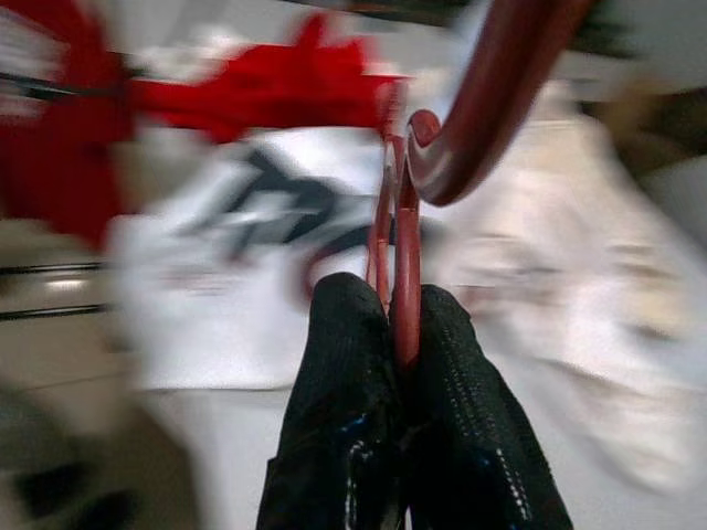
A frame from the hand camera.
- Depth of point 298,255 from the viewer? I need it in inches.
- I'd say 14.4 inches.
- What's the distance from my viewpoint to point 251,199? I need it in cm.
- It's about 39.0 centimetres away.
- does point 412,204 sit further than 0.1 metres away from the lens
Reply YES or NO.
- NO
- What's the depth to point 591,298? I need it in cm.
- Around 41.9 centimetres.
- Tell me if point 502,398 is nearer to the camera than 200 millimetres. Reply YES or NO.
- YES
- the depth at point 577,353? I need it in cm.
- It's 38.1 centimetres away.
